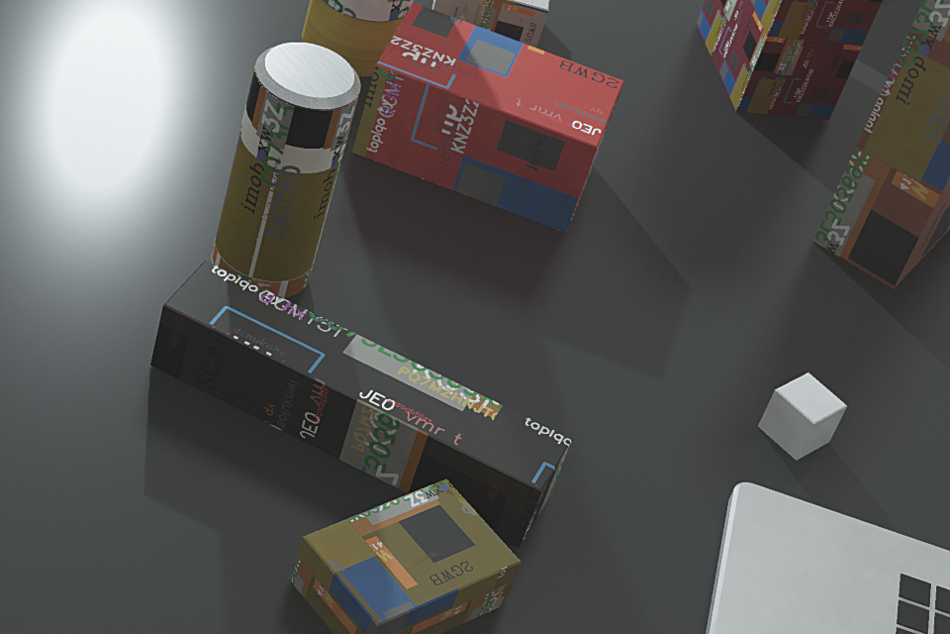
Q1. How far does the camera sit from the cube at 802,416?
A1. roughly 1.14 m

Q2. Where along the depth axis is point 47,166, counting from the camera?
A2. roughly 1.17 m

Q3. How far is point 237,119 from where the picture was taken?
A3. roughly 1.25 m

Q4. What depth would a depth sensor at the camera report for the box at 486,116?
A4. roughly 1.21 m

